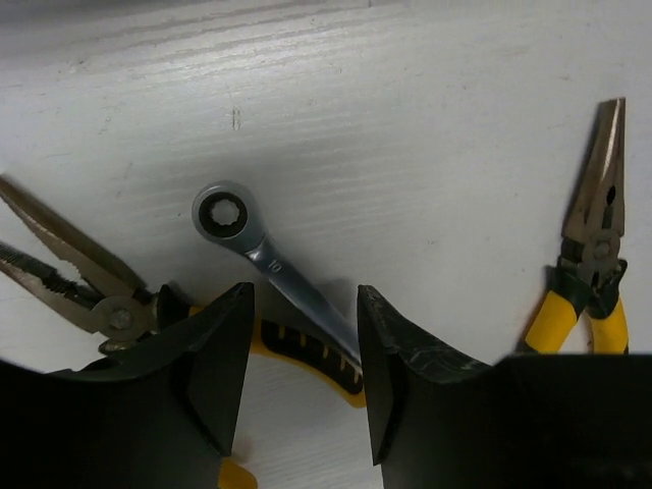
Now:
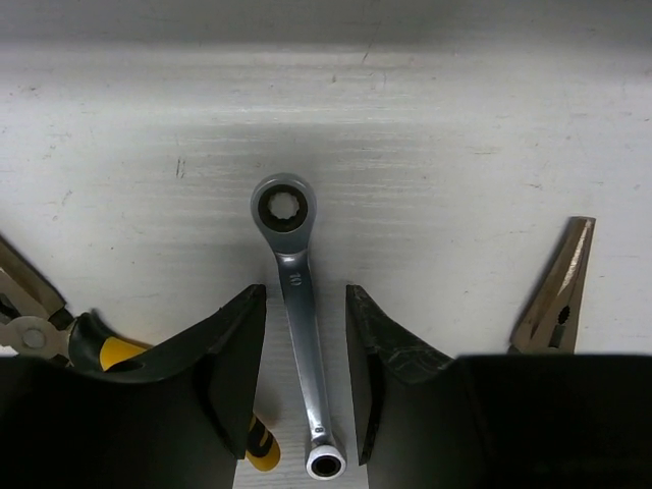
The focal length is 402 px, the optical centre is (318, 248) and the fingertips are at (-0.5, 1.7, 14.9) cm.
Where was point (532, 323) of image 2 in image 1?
[583, 210]
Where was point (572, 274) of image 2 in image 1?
[611, 155]
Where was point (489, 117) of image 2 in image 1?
[515, 18]
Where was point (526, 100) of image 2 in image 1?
out of view
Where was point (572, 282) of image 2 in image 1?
[613, 163]
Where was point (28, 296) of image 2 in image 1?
[109, 276]
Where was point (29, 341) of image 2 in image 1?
[116, 323]
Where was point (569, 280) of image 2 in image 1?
[611, 161]
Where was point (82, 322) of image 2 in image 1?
[164, 294]
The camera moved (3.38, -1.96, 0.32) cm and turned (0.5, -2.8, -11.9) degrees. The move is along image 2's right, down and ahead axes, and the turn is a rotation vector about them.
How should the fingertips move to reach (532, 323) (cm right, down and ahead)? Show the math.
Same point in image 1: (583, 210)
Lens distortion: small
With the camera's turn undone = (583, 210) rotated by (-0.5, 2.8, 11.9) degrees = (614, 272)
Shift in x = 614 - 532 = 82 px
Pixels from centre = 614 - 318 = 296 px
Depth = (focal length × move right - pixels from centre × move ahead) / shift = (402 × 3.38 - 296 × 0.32) / 82 = (1358.76 - 94.72) / 82 = 1264.04 / 82 = 15.4 cm
Right of the camera = (x - centre x) × depth / focal length = (532 - 318) × 15.4 / 402 = 8.2 cm
Down from the camera = (y - centre y) × depth / focal length = (323 - 248) × 15.4 / 402 = 2.9 cm
Offset = (right, down, depth) - fingertips = (8.2, 2.9, 15.4) - (-0.5, 1.7, 14.9) = (8.7, 1.2, 0.5) cm
Would the fingertips close on that exact spot? no
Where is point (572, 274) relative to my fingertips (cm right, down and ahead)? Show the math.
Same point in image 1: (611, 155)
Lens distortion: small
With the camera's turn undone = (611, 155) rotated by (-0.5, 2.8, 11.9) degrees = (655, 222)
Shift in x = 655 - 572 = 83 px
Pixels from centre = 655 - 318 = 337 px
Depth = (focal length × move right - pixels from centre × move ahead) / shift = (402 × 3.38 - 337 × 0.32) / 83 = (1358.76 - 107.84) / 83 = 1250.92 / 83 = 15.1 cm
Right of the camera ≈ 9.7 cm
Down from the camera ≈ 1.0 cm
Offset = (right, down, depth) - fingertips = (9.7, 1.0, 15.1) - (-0.5, 1.7, 14.9) = (10.2, -0.7, 0.2) cm
Would the fingertips close on that exact spot? no
